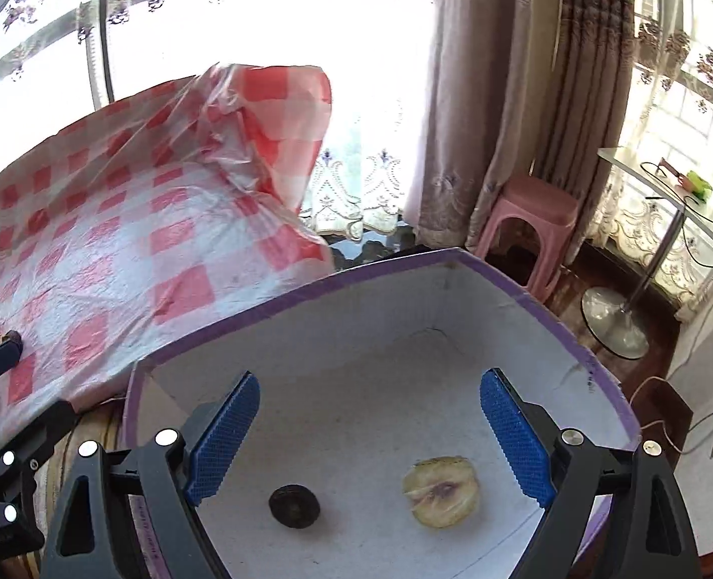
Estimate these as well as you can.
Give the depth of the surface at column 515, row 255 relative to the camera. It's roughly 1289 millimetres from the lens.
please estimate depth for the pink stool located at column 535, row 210 Its depth is about 847 millimetres.
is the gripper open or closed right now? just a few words it's wide open
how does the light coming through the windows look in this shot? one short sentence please the windows are very bright and look washed out.
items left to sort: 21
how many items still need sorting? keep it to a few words 21 items
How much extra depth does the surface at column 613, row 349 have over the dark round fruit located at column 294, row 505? Depth difference is 752 millimetres.
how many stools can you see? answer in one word one
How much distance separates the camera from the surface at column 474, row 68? Looks like 676 millimetres.
